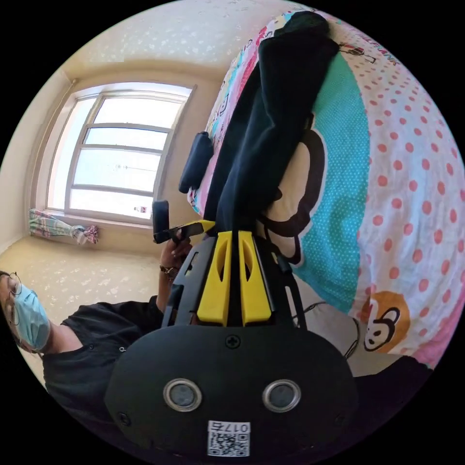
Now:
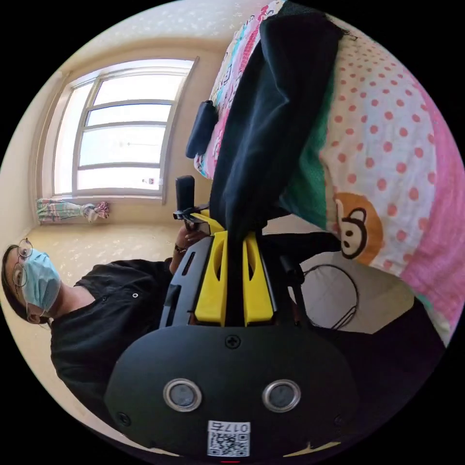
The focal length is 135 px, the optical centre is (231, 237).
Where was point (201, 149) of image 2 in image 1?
[195, 183]
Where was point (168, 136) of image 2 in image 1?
[163, 165]
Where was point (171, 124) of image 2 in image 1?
[167, 153]
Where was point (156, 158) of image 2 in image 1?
[150, 186]
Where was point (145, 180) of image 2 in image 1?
[137, 208]
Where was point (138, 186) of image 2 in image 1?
[130, 214]
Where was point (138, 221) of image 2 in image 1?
[128, 250]
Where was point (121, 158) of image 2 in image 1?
[115, 182]
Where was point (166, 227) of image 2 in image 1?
[156, 259]
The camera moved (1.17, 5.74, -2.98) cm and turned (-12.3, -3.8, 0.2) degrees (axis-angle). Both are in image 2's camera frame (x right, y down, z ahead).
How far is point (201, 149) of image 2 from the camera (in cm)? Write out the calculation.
Same point in image 1: (195, 183)
Lens distortion: too large to triangulate
Depth ≈ 63.5 cm
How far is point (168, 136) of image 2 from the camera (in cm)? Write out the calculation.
Same point in image 1: (163, 165)
Lens distortion: too large to triangulate
Depth ≈ 115.8 cm
